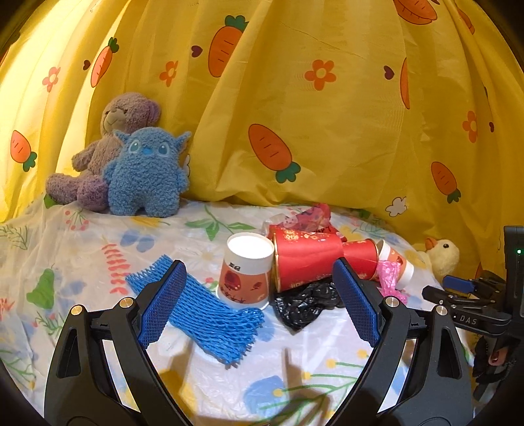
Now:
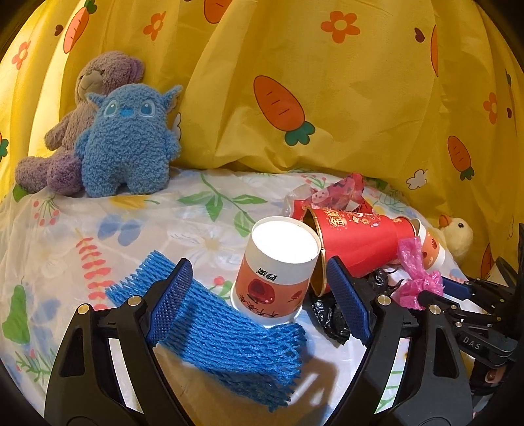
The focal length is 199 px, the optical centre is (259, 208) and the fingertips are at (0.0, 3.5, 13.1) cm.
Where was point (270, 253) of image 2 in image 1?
[237, 252]
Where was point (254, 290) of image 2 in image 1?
[228, 280]
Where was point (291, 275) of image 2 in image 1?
[251, 268]
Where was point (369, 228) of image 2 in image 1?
[316, 242]
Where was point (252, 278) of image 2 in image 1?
[226, 270]
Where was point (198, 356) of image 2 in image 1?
[184, 322]
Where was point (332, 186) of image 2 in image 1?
[300, 214]
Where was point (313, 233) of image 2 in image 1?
[271, 243]
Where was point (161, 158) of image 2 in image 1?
[174, 190]
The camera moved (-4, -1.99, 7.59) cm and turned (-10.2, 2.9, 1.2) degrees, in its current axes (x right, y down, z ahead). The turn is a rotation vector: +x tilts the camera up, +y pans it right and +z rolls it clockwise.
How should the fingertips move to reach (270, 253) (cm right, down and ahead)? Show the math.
In image 1: (237, 252)
Lens distortion: small
Without the rotation = (237, 252) rotated by (10.2, -2.9, -1.2) degrees = (228, 217)
Shift in x = 228 - 270 = -42 px
Pixels from centre = 228 - 259 = -31 px
Depth = (focal length * move right - pixels from centre * move ahead) / shift = (199 * (-4) - (-31) * 7.59) / (-42) = (-796 - (-235.29)) / (-42) = -560.71 / (-42) = 13.4 cm
Right of the camera = (x - centre x) * depth / focal length = (270 - 259) * 13.4 / 199 = 0.7 cm
Down from the camera = (y - centre y) * depth / focal length = (253 - 208) * 13.4 / 199 = 3.0 cm
Offset = (right, down, depth) - fingertips = (0.7, 3.0, 13.4) - (0.0, 3.5, 13.1) = (0.7, -0.5, 0.3) cm
Would the fingertips close on that exact spot? yes
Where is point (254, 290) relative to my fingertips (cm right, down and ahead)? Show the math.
In image 1: (228, 280)
Lens distortion: small
Without the rotation = (228, 280) rotated by (10.2, -2.9, -1.2) degrees = (220, 243)
Shift in y = 243 - 290 = -47 px
Pixels from centre = 243 - 208 = 35 px
Depth = (focal length * move down - pixels from centre * move ahead) / shift = (199 * (-1.99) - 35 * 7.59) / (-47) = (-396.01 - 265.65) / (-47) = -661.66 / (-47) = 14.1 cm
Right of the camera ≈ -0.4 cm
Down from the camera ≈ 6.2 cm
Offset = (right, down, depth) - fingertips = (-0.4, 6.2, 14.1) - (0.0, 3.5, 13.1) = (-0.4, 2.7, 1.0) cm
Would the fingertips close on that exact spot? no
